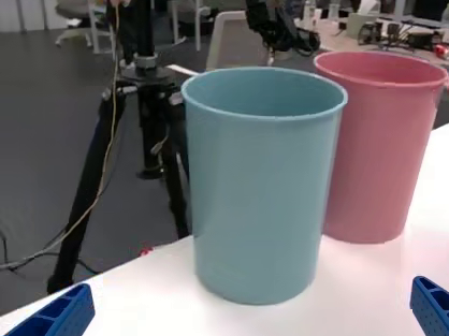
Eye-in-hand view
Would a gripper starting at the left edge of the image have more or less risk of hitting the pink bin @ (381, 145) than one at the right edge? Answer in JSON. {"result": "less"}
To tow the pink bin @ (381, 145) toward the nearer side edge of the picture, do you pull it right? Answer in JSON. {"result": "yes"}
